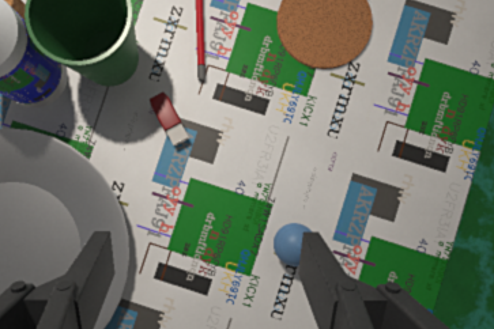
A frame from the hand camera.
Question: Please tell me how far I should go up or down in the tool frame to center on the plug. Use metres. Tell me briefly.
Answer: It's 0.012 meters up.

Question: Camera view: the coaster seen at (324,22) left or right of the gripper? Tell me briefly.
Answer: For the coaster, it's right.

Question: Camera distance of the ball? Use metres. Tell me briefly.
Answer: 0.337 meters, roughly.

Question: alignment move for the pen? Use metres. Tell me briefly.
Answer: It needs 0.008 meters to the left and 0.108 meters up.

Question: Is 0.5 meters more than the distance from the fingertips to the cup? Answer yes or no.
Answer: yes

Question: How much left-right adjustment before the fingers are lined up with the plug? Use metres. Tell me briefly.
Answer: Roughly 0.037 meters to the left.

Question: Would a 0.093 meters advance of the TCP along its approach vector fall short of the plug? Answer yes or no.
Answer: yes

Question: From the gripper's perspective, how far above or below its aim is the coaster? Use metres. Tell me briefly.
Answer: A correction of 0.098 meters up.

